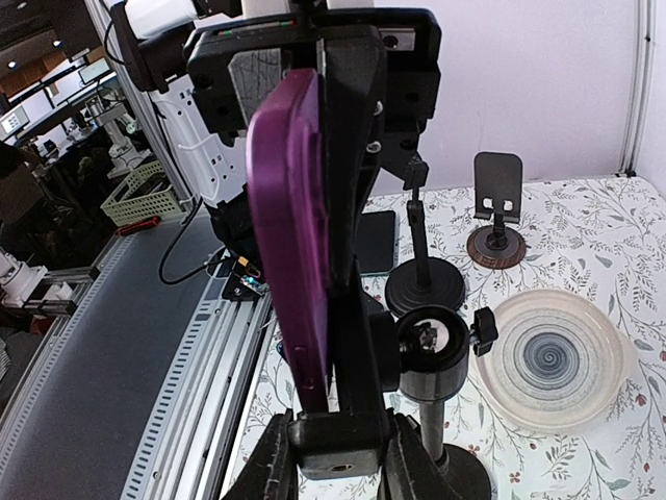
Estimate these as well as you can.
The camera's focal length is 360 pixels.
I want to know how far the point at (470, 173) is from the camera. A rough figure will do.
about 0.68 meters

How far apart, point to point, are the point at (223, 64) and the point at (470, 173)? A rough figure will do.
about 0.66 meters

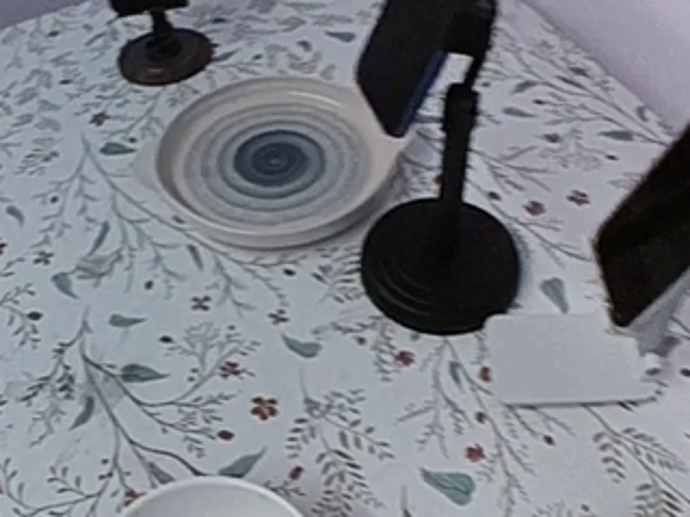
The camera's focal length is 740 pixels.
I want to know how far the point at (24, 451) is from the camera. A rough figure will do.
about 0.42 meters

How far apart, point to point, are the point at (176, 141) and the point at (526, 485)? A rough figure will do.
about 0.37 meters

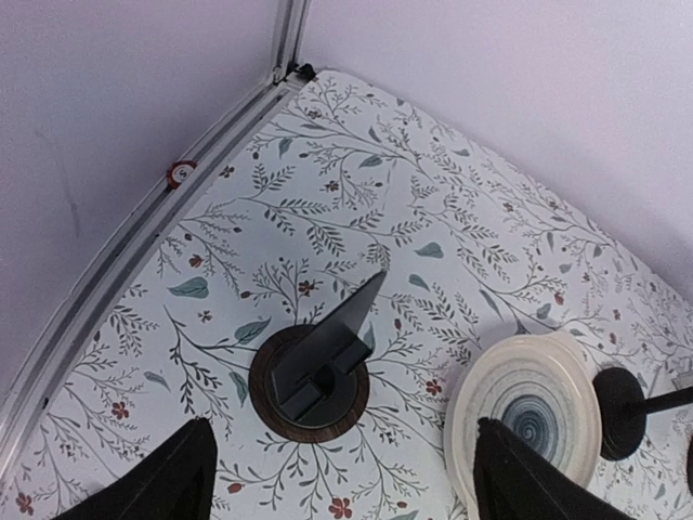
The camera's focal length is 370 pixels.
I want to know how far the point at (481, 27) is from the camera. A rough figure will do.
about 0.35 meters

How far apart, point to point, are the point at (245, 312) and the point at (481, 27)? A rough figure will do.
about 0.39 meters

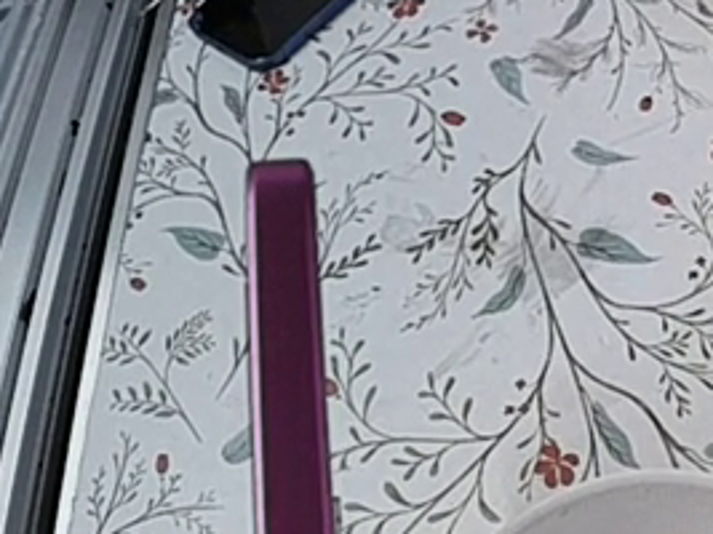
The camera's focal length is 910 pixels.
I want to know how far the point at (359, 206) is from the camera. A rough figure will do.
about 0.38 meters

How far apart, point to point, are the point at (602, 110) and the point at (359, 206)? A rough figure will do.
about 0.11 meters

